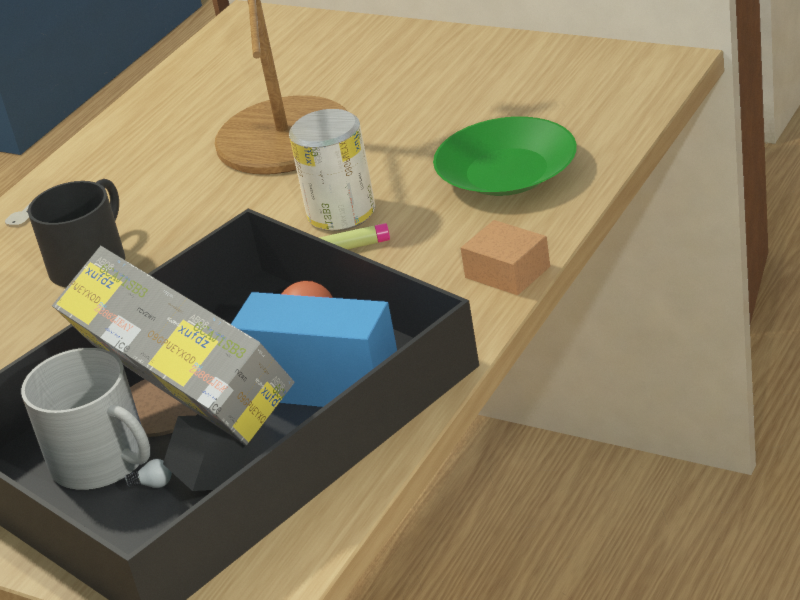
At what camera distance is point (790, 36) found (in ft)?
9.92

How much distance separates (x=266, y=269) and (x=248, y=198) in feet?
0.52

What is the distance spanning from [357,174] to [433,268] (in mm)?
136

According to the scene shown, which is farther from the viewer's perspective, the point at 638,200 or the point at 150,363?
the point at 638,200

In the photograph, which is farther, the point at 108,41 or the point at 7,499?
the point at 108,41

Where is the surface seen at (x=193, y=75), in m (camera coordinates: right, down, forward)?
(-0.259, -0.282, 2.155)

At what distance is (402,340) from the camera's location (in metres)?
1.63

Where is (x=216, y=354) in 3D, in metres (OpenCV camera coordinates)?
(-0.153, 0.045, 1.429)

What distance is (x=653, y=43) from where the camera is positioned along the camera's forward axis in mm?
2039

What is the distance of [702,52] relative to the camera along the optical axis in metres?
2.00

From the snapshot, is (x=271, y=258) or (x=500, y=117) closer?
(x=271, y=258)

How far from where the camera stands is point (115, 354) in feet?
4.99

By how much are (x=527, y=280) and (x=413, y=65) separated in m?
0.51

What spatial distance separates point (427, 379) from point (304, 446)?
15.0 cm

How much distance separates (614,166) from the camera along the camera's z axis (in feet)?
6.00

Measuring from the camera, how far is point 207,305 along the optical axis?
172.3 centimetres

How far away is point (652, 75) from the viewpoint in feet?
6.48
